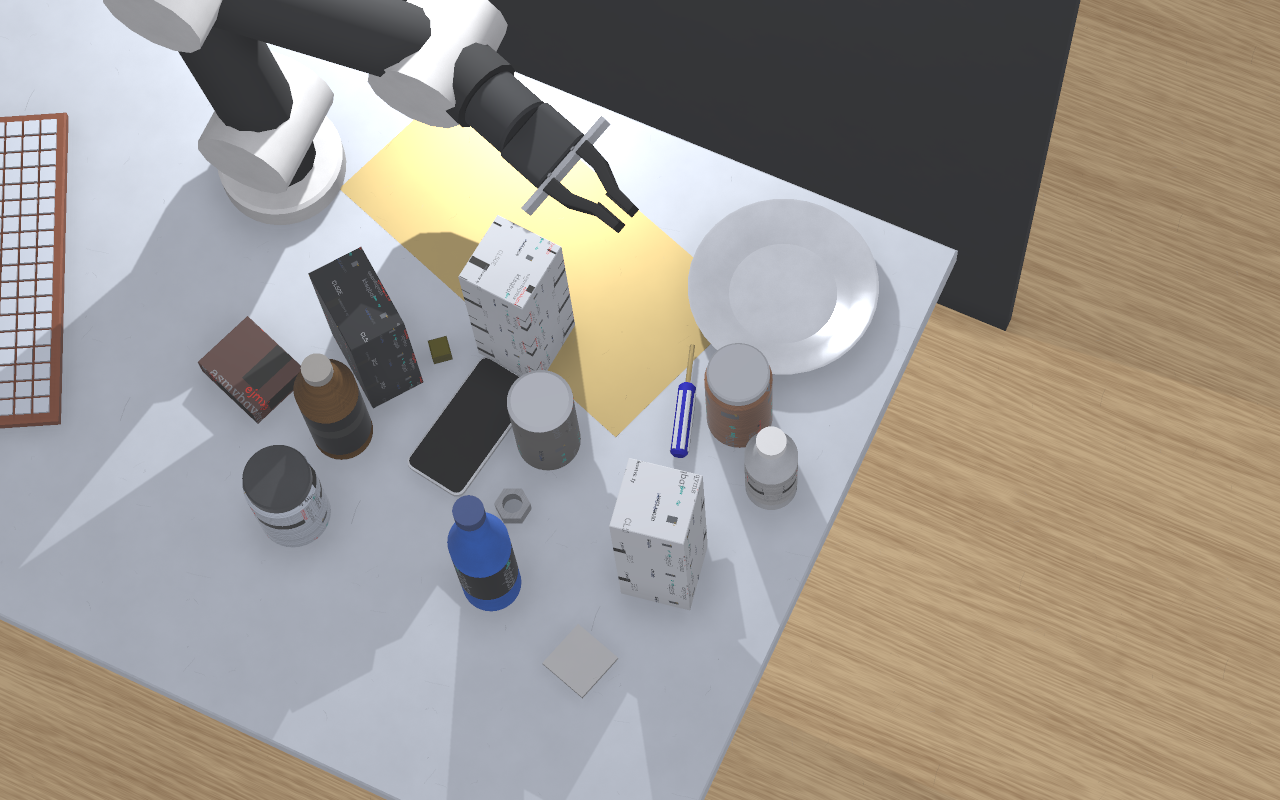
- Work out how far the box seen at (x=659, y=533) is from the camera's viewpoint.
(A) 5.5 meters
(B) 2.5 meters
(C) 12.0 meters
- B
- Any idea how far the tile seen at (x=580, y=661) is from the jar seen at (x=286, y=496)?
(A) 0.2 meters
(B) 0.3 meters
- B
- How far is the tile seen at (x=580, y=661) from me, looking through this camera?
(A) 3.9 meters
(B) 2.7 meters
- B
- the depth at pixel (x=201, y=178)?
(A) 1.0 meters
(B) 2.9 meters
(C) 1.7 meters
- B
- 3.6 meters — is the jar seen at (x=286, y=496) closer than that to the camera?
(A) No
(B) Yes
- B
